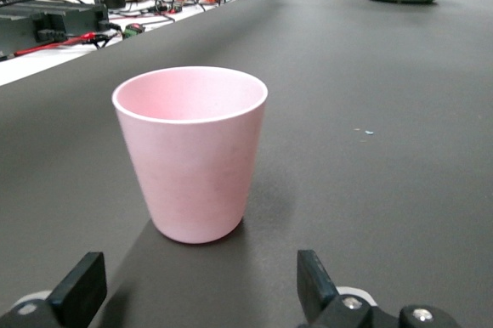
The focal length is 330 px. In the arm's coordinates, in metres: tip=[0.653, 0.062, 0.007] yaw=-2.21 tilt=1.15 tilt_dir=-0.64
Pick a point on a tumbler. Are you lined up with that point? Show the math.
Tumbler: pixel (190, 160)
Going straight down, the gripper lands at: (203, 278)
Gap right in the image: about -0.003 m
Gap up in the image: about 0.012 m
Image right, in the arm's axes = (cos(yaw), sin(yaw)) = (cos(-2.21), sin(-2.21)) = (-0.597, -0.803)
Image up, in the arm's axes = (-sin(yaw), cos(yaw)) = (0.803, -0.597)
Move = gap right * image right + gap up * image up = -0.003 * (-0.597, -0.803) + 0.012 * (0.803, -0.597) = (0.011, -0.005) m
New position = tip + move = (0.653, 0.062) + (0.011, -0.005) = (0.664, 0.057) m
Length of the move = sqrt(0.011^2 + (-0.005)^2) = 0.012 m
Lined up (within 0.02 m)? 0.012 < 0.02, so yes
